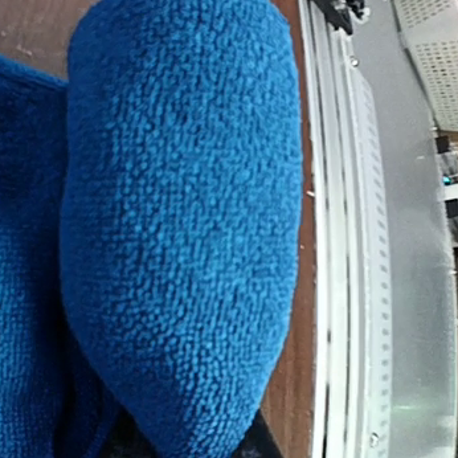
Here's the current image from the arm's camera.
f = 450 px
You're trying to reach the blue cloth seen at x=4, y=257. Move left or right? left
